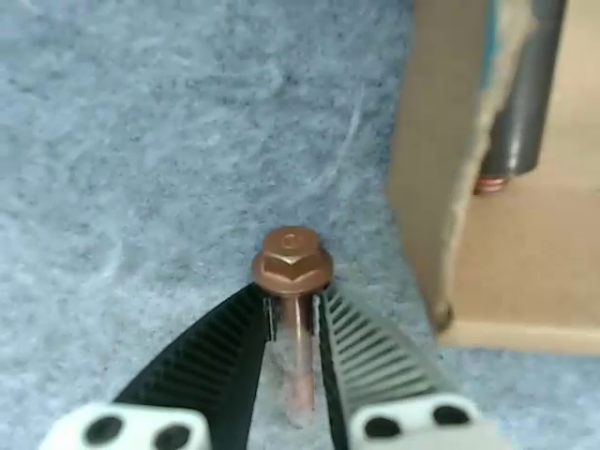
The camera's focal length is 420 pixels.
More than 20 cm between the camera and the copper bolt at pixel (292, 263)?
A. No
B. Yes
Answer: A
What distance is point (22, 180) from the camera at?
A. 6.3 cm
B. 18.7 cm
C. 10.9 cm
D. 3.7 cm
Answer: C
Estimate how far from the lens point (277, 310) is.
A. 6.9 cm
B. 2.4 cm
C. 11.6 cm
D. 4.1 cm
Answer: C
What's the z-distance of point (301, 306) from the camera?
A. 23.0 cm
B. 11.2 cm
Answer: B
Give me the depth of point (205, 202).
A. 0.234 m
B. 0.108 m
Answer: B
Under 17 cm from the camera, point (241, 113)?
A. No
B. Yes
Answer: B
